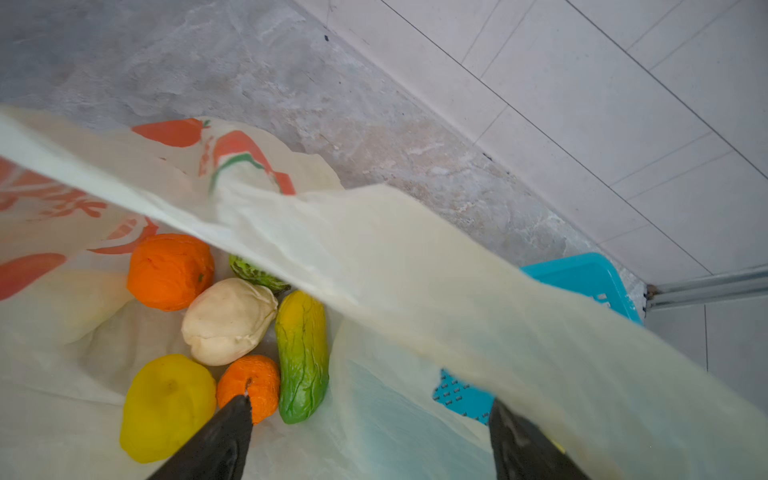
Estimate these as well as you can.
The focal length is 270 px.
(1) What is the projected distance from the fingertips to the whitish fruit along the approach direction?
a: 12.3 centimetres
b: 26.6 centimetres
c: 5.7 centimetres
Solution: a
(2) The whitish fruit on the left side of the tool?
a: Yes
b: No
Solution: a
